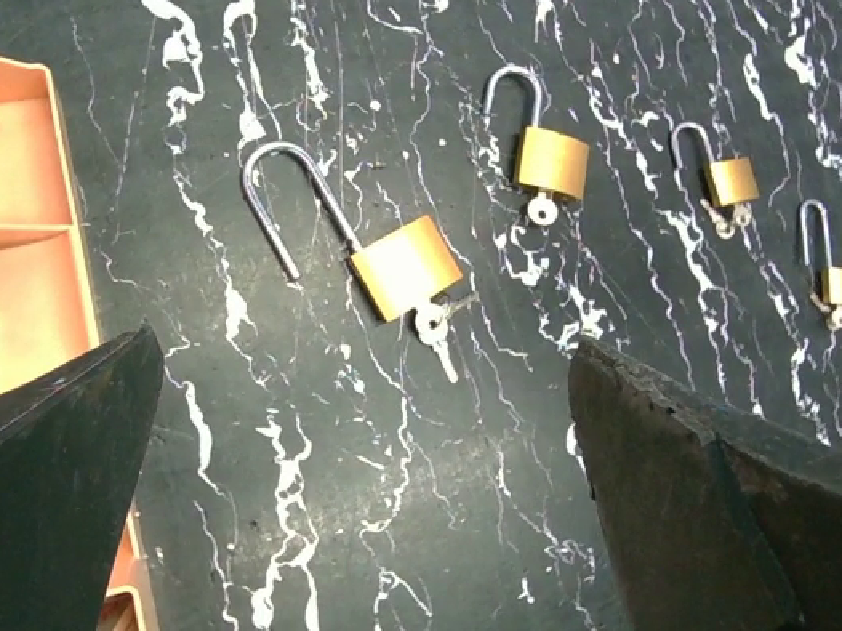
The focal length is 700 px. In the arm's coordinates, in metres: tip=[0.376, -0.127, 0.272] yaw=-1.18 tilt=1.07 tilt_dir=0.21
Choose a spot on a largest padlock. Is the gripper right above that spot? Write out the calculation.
Largest padlock: pixel (408, 269)
Spot straight below the gripper: (226, 358)
Error right in the image ≈ 0.102 m
Error up in the image ≈ 0.052 m
Image right, in the arm's axes = (cos(yaw), sin(yaw)) = (cos(-1.18), sin(-1.18)) = (0.381, -0.925)
Image up, in the arm's axes = (-sin(yaw), cos(yaw)) = (0.925, 0.381)
Move = error right × image right + error up × image up = 0.102 × (0.381, -0.925) + 0.052 × (0.925, 0.381) = (0.087, -0.075) m
New position = tip + move = (0.376, -0.127) + (0.087, -0.075) = (0.463, -0.202) m
Length of the move = √(0.087² + (-0.075)²) = 0.115 m
Lined up (within 0.02 m)? 0.115 ≥ 0.02, so no
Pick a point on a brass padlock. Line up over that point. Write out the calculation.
Brass padlock: pixel (554, 154)
Spot straight below the gripper: (226, 358)
Error right in the image ≈ 0.202 m
Error up in the image ≈ 0.131 m
Image right, in the arm's axes = (cos(yaw), sin(yaw)) = (cos(-1.18), sin(-1.18)) = (0.381, -0.925)
Image up, in the arm's axes = (-sin(yaw), cos(yaw)) = (0.925, 0.381)
Move = error right × image right + error up × image up = 0.202 × (0.381, -0.925) + 0.131 × (0.925, 0.381) = (0.198, -0.137) m
New position = tip + move = (0.376, -0.127) + (0.198, -0.137) = (0.574, -0.264) m
Length of the move = √(0.198² + (-0.137)²) = 0.241 m
Lined up before moving (within 0.02 m)? 0.241 ≥ 0.02, so no
